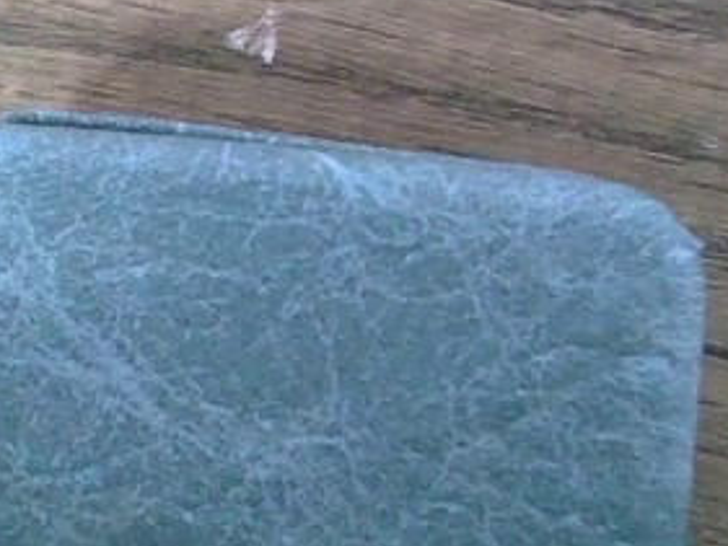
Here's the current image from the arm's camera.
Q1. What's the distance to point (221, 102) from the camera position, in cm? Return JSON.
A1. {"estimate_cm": 10.7}

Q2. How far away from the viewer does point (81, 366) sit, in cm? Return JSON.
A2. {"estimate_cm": 7.5}

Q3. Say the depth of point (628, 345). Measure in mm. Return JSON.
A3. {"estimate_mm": 77}

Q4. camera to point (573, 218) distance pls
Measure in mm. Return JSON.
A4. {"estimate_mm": 77}

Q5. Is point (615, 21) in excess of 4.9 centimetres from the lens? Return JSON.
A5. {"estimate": true}

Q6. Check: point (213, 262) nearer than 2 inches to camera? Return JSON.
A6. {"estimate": false}

